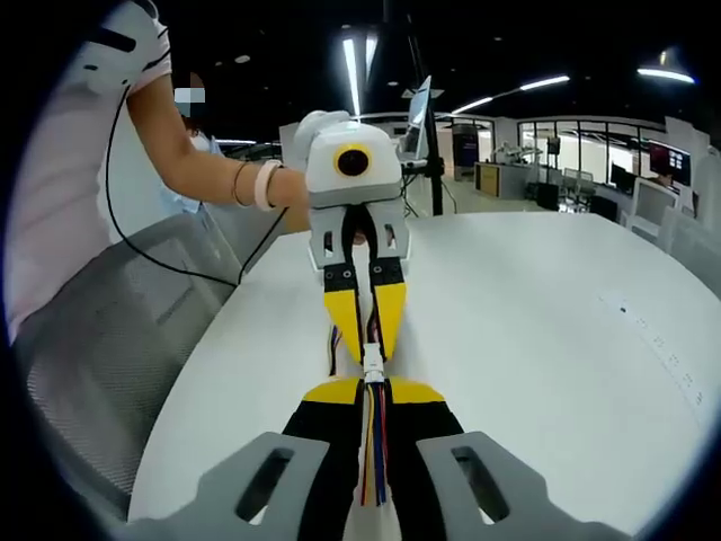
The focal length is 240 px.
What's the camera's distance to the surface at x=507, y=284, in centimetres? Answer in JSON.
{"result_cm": 30.0}
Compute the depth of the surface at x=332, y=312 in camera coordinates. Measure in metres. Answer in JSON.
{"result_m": 0.153}
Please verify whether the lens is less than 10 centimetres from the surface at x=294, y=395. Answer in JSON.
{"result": false}
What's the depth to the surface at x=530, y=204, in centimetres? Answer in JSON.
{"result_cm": 378.6}
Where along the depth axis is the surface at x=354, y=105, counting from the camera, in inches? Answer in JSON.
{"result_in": 193.3}
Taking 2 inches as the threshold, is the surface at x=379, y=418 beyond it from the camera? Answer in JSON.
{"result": true}
